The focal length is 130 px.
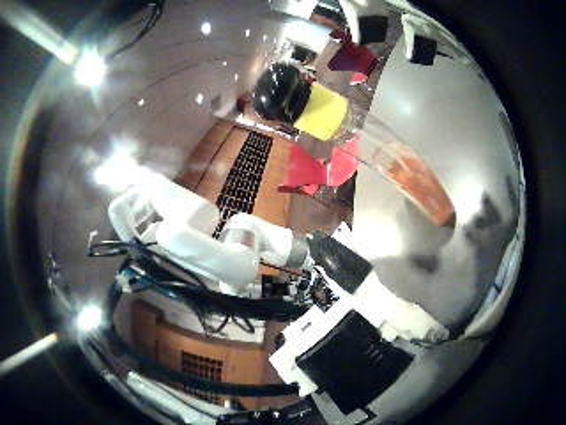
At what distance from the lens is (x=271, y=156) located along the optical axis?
3796 millimetres

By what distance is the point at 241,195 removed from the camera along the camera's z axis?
10.125 ft

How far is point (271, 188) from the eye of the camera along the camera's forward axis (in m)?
3.390

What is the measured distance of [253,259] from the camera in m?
0.234

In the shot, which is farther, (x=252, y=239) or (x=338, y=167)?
(x=338, y=167)

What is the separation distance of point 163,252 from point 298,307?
310 mm

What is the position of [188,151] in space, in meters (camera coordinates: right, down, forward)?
(-2.461, -1.542, 2.980)

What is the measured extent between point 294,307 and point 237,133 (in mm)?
4603

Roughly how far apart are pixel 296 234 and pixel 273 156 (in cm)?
384.8

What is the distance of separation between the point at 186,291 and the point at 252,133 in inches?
182.79

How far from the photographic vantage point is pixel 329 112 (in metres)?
0.067

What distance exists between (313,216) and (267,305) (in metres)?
1.875

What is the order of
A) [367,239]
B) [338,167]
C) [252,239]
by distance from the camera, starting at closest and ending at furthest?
[367,239] → [252,239] → [338,167]

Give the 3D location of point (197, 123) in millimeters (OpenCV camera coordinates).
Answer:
(-2176, -2245, 2770)

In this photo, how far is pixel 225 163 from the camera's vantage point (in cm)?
327.4

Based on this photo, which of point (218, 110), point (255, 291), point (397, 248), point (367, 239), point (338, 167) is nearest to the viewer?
point (397, 248)

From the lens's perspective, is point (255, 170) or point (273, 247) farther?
point (255, 170)

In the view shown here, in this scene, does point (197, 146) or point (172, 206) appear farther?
point (197, 146)

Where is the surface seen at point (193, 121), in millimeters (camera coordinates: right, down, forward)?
(-2166, -2188, 2594)

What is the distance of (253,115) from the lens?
416.9cm

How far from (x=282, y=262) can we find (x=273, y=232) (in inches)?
2.95

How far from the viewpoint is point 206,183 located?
292.3cm

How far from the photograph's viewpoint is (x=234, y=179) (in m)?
3.182
